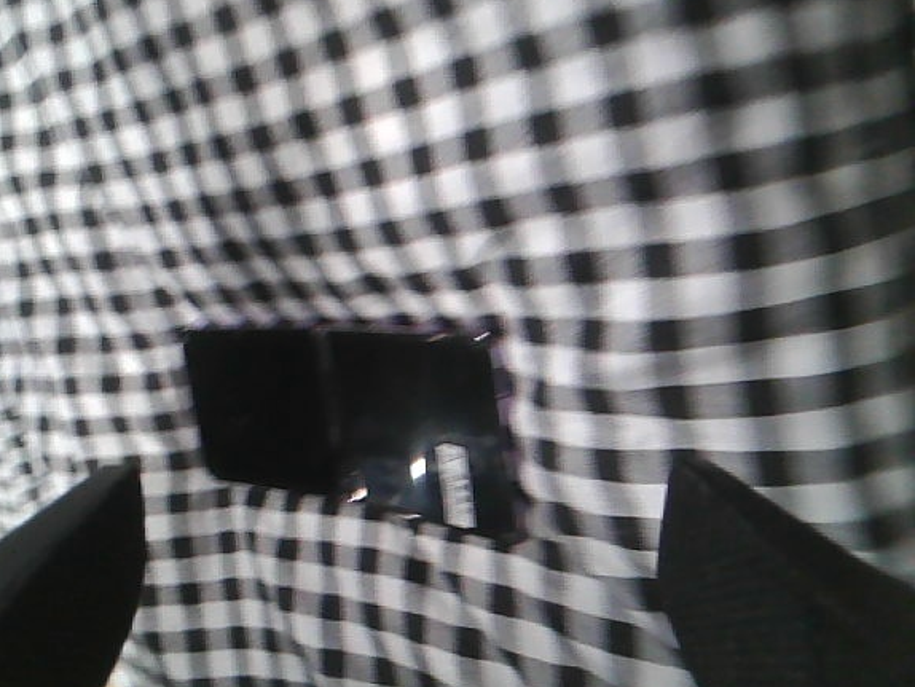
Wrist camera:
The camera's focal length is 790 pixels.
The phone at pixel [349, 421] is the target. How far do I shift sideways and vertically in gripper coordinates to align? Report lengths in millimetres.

left: 21 mm, down: 75 mm

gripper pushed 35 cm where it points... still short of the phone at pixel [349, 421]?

no

